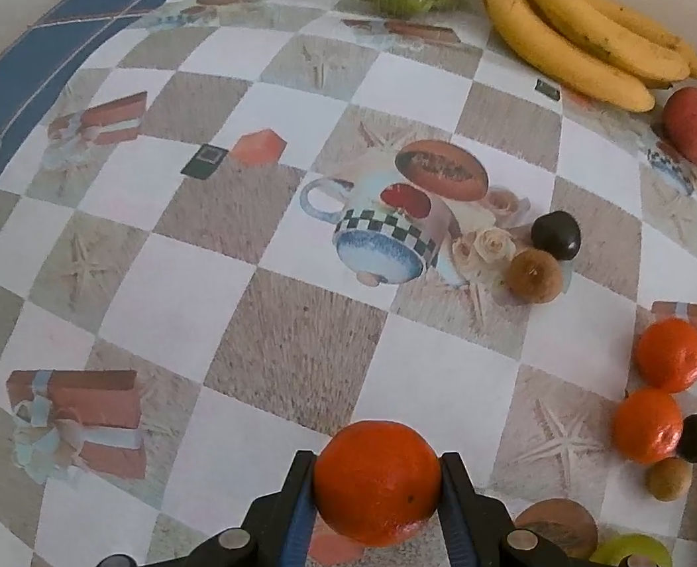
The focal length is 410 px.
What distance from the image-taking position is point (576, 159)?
9.09 inches

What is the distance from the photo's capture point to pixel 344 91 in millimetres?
245

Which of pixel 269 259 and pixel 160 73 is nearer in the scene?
pixel 269 259

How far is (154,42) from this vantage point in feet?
0.899

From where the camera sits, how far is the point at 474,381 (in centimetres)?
17.4

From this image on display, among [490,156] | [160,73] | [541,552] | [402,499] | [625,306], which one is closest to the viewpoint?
[541,552]

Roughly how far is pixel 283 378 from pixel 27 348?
15.3cm

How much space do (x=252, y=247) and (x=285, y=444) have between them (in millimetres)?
96

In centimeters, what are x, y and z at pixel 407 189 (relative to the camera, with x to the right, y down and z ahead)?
(3.1, -5.2, 21.6)

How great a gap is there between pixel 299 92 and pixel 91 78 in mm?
190

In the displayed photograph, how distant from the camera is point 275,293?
0.189 meters

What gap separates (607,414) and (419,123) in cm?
19.7

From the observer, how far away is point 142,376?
17.1 cm

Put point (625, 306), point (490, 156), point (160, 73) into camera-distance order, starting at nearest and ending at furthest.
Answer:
point (625, 306) → point (490, 156) → point (160, 73)

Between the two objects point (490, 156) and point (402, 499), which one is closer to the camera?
point (402, 499)

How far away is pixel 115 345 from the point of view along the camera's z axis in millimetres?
177

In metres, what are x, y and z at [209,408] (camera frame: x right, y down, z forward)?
(-0.062, 0.053, 0.166)

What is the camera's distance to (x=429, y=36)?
0.280 meters

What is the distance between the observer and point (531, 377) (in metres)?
0.175

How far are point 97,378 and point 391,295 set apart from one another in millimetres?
151

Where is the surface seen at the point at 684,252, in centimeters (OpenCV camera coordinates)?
(22.7, -3.3, 20.9)

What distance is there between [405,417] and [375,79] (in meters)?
0.214

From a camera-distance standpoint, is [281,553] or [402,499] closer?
[281,553]
